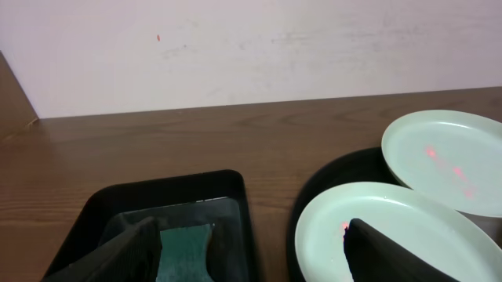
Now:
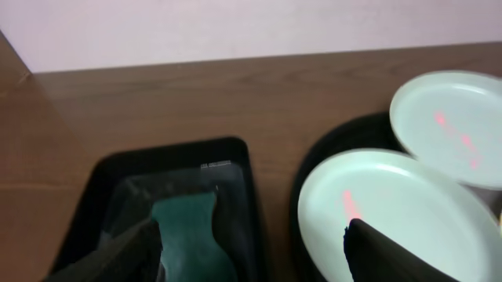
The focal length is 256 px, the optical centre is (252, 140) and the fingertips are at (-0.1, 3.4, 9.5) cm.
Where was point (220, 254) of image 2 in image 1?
out of view
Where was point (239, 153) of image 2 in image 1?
[235, 187]
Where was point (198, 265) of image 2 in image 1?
out of view
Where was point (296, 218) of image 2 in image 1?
[293, 248]
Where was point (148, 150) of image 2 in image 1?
[144, 183]
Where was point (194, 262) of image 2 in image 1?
out of view
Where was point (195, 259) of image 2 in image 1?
out of view
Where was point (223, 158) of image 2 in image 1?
[219, 194]
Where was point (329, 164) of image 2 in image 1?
[327, 196]
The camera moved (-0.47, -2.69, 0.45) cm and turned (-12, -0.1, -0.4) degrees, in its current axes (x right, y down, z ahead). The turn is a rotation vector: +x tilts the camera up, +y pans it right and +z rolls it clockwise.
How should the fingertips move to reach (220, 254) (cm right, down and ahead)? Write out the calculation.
Same point in image 1: out of view, so can't triangulate
Depth ≈ 23.6 cm
Right of the camera = (x - centre x) × depth / focal length = (220 - 252) × 23.6 / 256 = -3.0 cm
Down from the camera = (y - centre y) × depth / focal length = (254 - 140) × 23.6 / 256 = 10.5 cm
From the fingertips = (right, down, depth) - fingertips = (-3.0, 10.5, 23.6) - (-0.1, 3.4, 9.5) = (-2.9, 7.1, 14.1) cm
Between the fingers? no
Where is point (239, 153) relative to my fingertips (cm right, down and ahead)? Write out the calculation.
Same point in image 1: (235, 187)
Lens distortion: small
Corrected for the turn = (235, 187) rotated by (12, 0.1, 0.4) degrees = (236, 133)
Shift in y = 133 - 153 = -20 px
Pixels from centre = 133 - 140 = -7 px
Depth = (focal length × move down - pixels from centre × move ahead) / shift = (256 × (-2.69) - (-7) × 0.45) / (-20) = (-688.64 - (-3.15)) / (-20) = -685.49 / (-20) = 34.3 cm
Right of the camera = (x - centre x) × depth / focal length = (239 - 252) × 34.3 / 256 = -1.7 cm
Down from the camera = (y - centre y) × depth / focal length = (153 - 140) × 34.3 / 256 = 1.7 cm
From the fingertips = (right, down, depth) - fingertips = (-1.7, 1.7, 34.3) - (-0.1, 3.4, 9.5) = (-1.6, -1.7, 24.8) cm
Between the fingers? no
